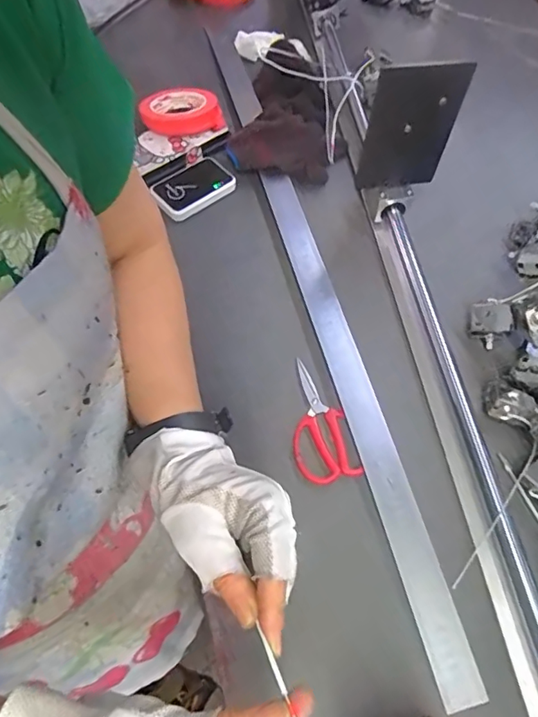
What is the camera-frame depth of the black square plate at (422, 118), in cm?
56.5
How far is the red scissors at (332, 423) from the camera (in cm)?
52.5
